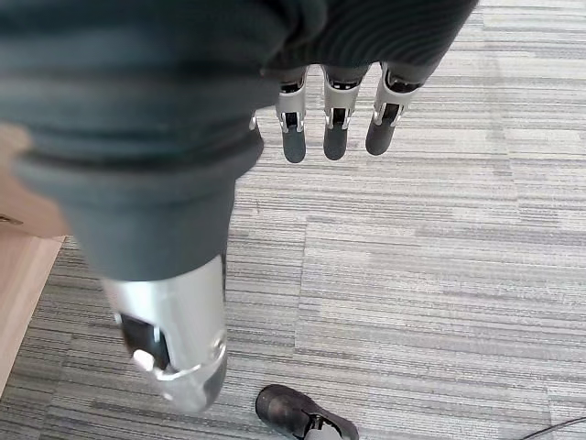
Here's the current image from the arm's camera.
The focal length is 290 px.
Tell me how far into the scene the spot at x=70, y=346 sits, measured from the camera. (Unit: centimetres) 54 centimeters
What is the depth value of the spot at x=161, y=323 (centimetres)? 7 centimeters
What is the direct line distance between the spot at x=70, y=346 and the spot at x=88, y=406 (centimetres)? 11 centimeters
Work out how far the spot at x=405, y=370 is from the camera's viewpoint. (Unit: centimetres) 47 centimeters
